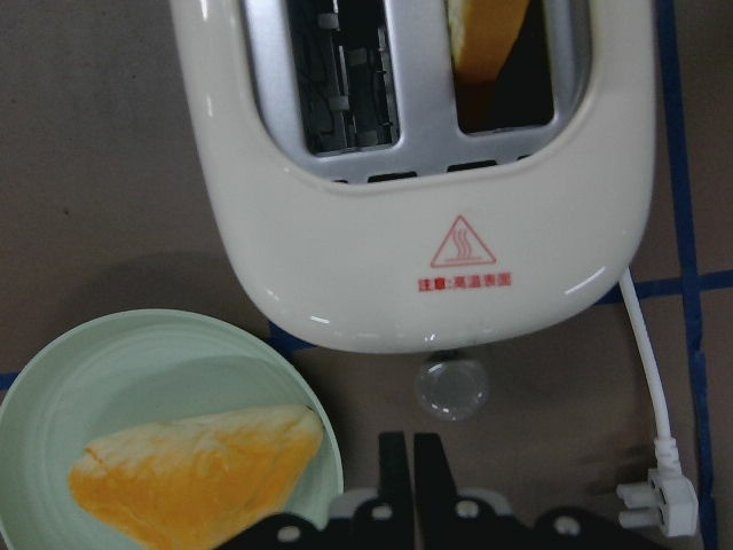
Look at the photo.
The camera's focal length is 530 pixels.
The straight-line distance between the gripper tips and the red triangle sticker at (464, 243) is 71 mm.
